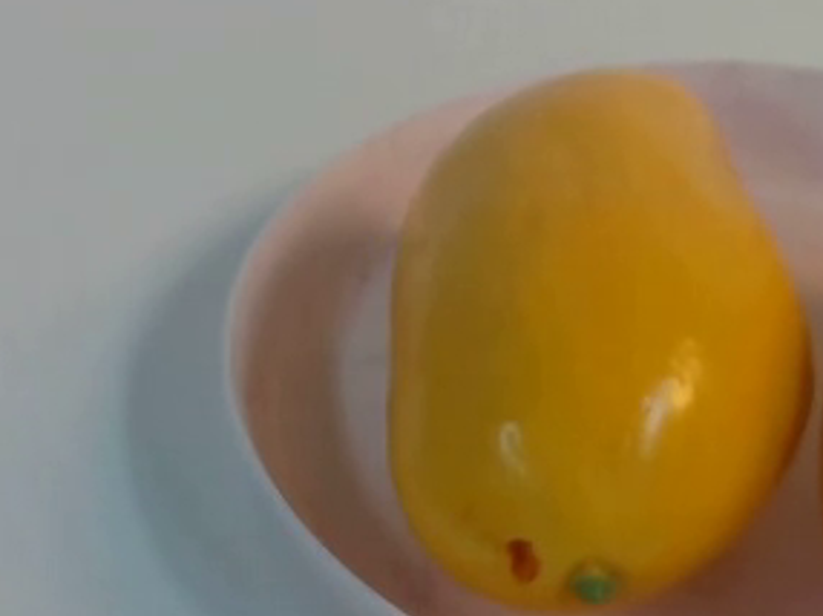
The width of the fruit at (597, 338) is 62 mm.
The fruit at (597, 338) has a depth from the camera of 244 mm.
